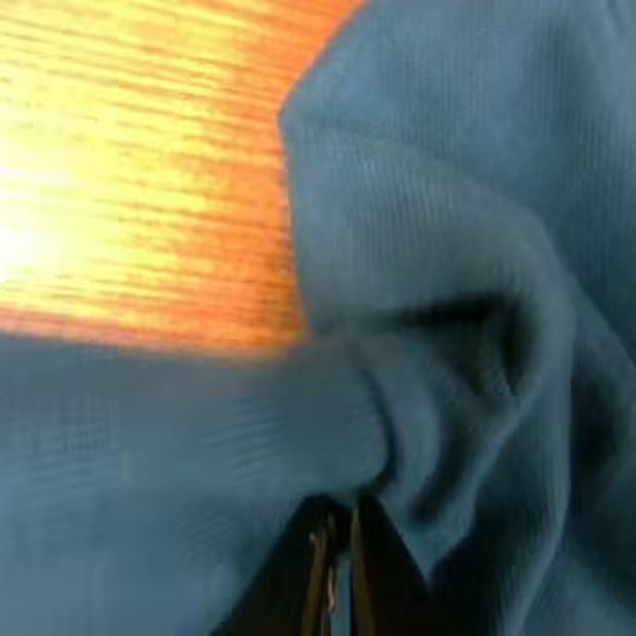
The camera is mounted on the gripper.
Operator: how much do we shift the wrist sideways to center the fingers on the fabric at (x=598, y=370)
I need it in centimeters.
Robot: I'd say 5.5 cm to the right.
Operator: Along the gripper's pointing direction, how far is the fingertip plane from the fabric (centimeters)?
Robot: Estimated 3.5 cm.
